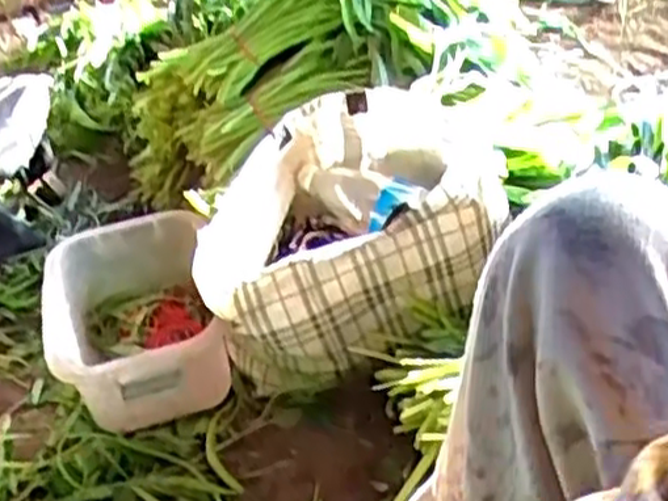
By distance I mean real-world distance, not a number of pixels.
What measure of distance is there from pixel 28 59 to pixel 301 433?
1.006 m

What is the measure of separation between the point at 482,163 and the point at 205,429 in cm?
40.0

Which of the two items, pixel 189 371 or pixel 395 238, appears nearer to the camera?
pixel 395 238

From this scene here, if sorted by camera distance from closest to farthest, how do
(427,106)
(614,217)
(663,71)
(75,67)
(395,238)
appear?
(614,217), (395,238), (427,106), (663,71), (75,67)

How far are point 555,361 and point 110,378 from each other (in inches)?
22.73

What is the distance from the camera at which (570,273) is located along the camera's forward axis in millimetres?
403

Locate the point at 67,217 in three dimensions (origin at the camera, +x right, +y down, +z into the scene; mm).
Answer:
(-381, -48, 1278)

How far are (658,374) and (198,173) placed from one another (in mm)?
846

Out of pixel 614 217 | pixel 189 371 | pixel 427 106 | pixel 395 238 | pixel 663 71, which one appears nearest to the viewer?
pixel 614 217

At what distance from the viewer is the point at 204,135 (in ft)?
3.566

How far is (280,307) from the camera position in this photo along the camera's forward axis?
83.7 centimetres

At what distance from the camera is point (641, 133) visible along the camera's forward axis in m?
0.723

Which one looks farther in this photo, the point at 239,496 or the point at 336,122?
the point at 336,122

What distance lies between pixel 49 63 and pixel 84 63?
10.3cm

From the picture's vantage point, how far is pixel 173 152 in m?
1.156

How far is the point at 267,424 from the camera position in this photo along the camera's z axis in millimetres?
939

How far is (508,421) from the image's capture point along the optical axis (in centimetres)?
45.0

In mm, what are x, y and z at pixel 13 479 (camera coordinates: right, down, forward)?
(-324, 232, 905)

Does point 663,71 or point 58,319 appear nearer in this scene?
point 58,319

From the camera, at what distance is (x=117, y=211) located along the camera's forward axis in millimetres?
1274

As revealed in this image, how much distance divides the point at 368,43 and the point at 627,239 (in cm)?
73.4

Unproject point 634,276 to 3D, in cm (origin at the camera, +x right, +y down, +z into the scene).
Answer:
(13.5, 1.2, 39.5)

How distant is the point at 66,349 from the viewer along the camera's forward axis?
927 millimetres
